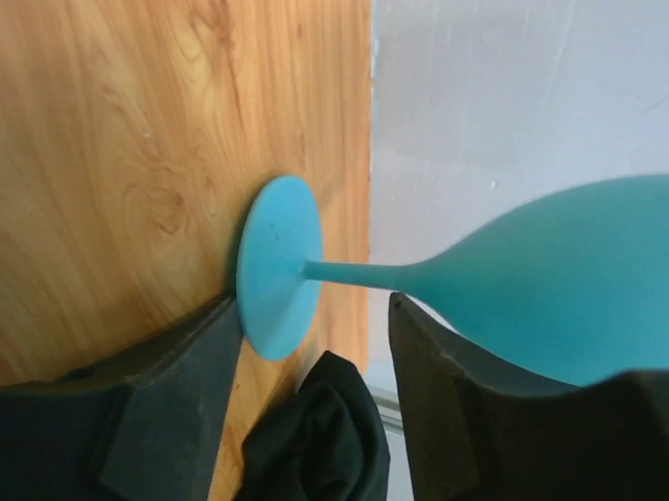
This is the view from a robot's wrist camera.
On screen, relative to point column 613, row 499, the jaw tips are higher.
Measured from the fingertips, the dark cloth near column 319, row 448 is 0.09 m away.
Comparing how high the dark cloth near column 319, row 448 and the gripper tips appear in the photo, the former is lower.
